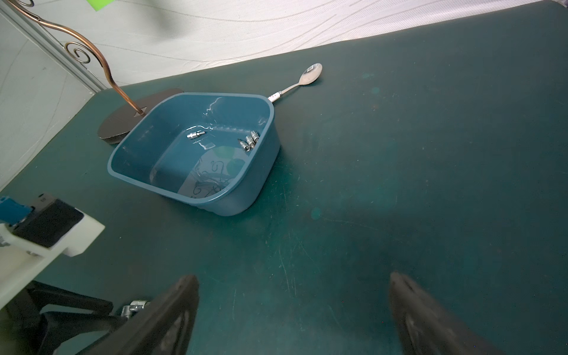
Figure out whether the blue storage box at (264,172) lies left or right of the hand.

Left.

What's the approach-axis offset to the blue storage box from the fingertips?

18.3cm.

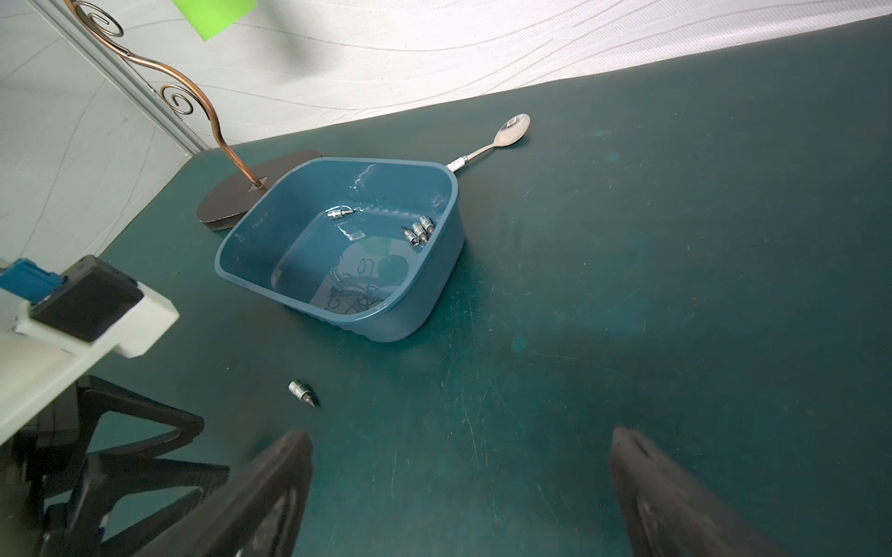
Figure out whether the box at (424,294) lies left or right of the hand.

Left.

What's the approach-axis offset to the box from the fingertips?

16.7cm.

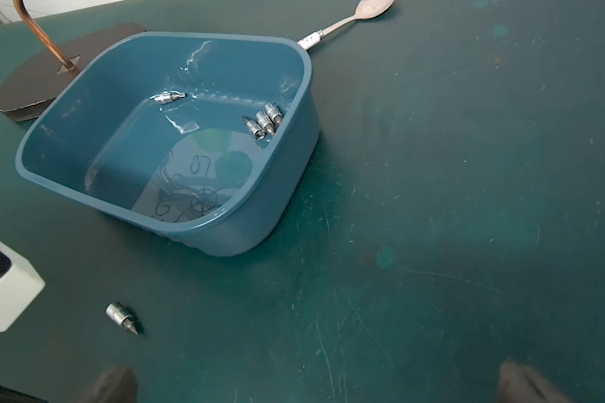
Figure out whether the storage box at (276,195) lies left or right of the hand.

Left.

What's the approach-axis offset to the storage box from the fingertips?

17.1cm.

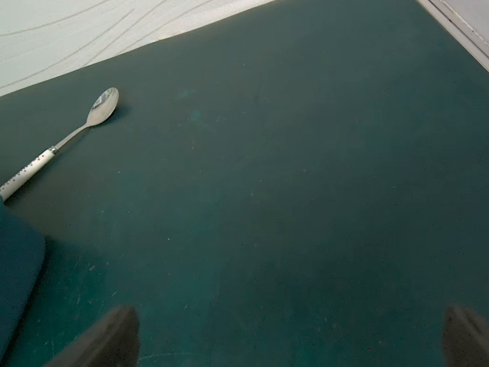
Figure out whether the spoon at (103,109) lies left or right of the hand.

Left.

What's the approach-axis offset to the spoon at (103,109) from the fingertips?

30.7cm.

